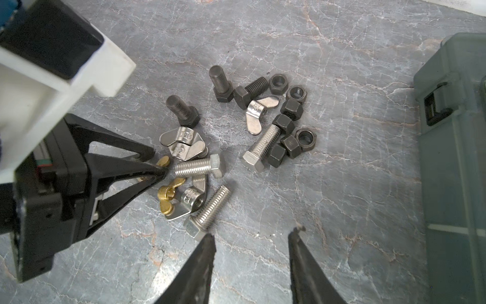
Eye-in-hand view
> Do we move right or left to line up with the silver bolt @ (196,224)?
Left.
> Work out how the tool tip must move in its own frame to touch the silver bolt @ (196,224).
Left 47 millimeters; down 44 millimeters; forward 49 millimeters.
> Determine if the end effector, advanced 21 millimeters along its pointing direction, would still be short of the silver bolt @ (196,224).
Yes.
